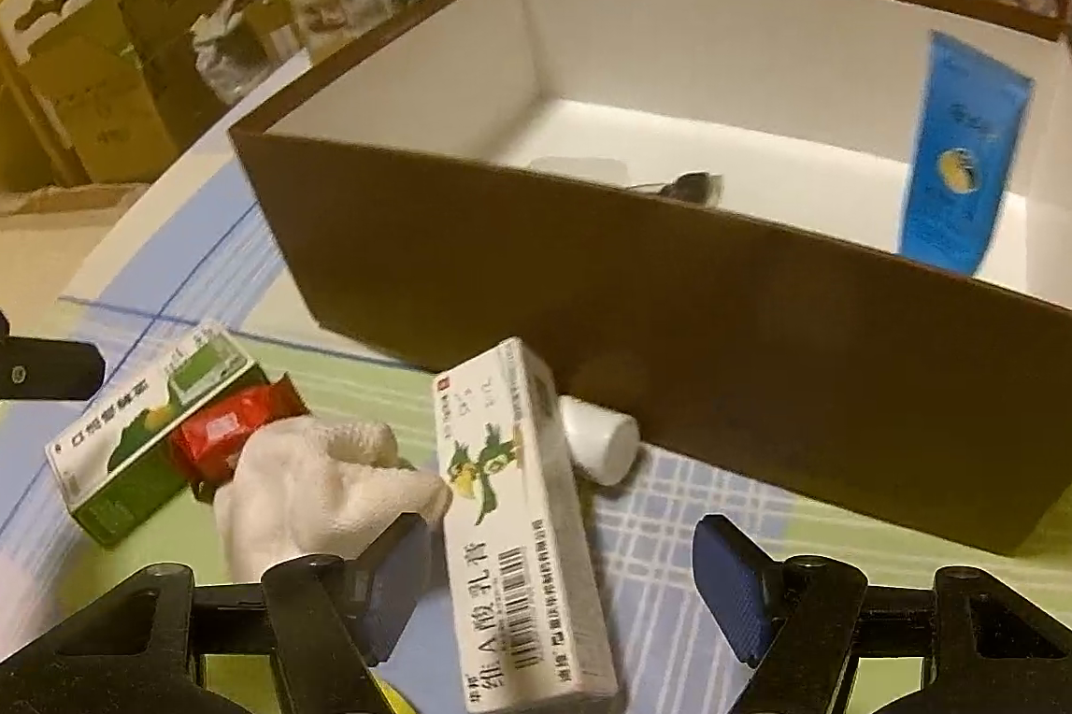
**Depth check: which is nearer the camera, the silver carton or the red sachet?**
The silver carton.

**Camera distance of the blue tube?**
21.9 cm.

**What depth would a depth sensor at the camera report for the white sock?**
21.2 cm.

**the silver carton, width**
4.5 cm.

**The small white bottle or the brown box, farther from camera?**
The small white bottle.

